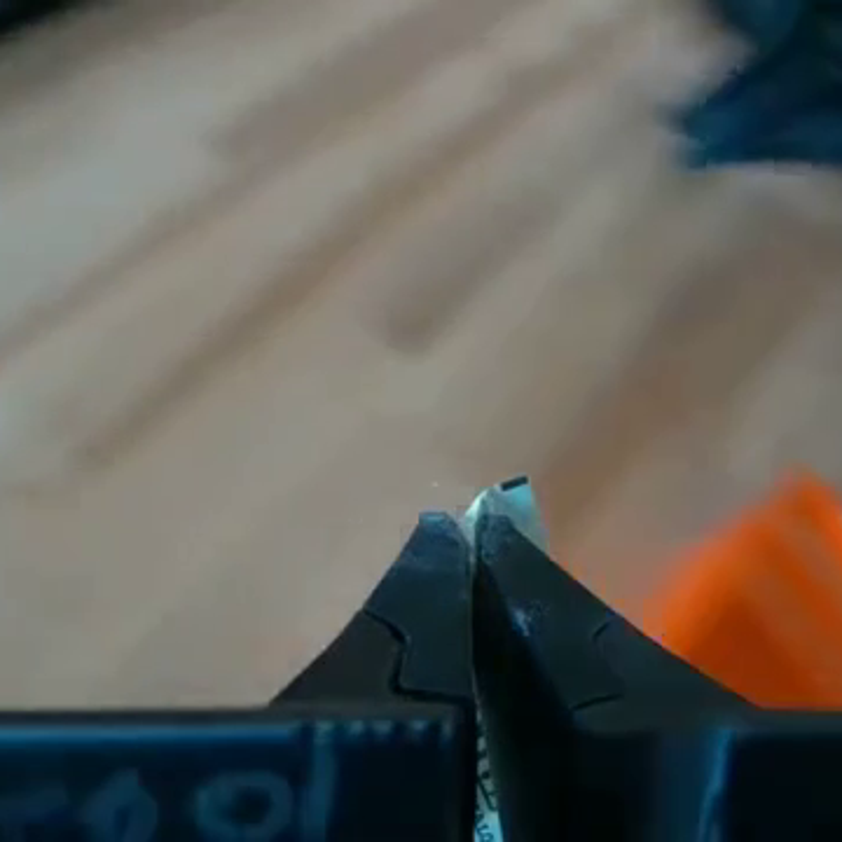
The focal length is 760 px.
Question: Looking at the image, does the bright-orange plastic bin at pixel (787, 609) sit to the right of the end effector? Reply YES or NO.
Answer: YES.

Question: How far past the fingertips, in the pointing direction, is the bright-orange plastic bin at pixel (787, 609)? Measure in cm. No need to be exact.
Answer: 15cm.

